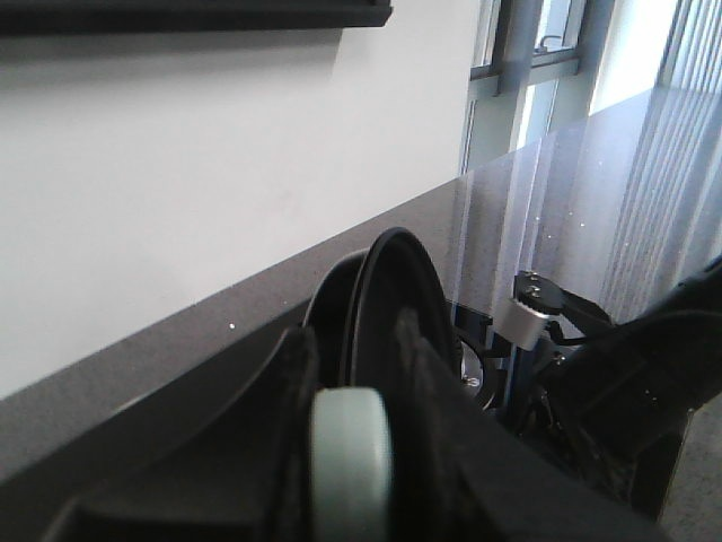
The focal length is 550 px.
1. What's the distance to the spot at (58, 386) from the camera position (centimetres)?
54.3 cm
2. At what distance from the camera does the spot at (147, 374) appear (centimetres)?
56.6 cm
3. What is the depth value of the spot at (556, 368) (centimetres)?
32.8 cm
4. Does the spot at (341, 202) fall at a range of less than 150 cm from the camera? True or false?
true
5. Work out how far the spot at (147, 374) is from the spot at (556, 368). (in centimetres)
41.4 cm
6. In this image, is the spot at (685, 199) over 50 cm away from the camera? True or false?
true
